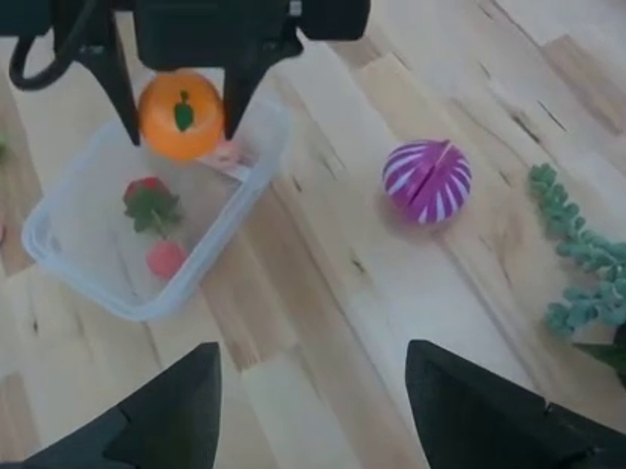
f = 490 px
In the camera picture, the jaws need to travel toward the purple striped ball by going up.
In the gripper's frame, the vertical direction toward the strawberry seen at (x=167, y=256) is down.
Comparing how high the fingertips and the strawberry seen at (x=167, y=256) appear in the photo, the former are lower.
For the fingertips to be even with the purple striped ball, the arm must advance 8 inches.
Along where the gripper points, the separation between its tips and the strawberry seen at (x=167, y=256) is 9 inches.
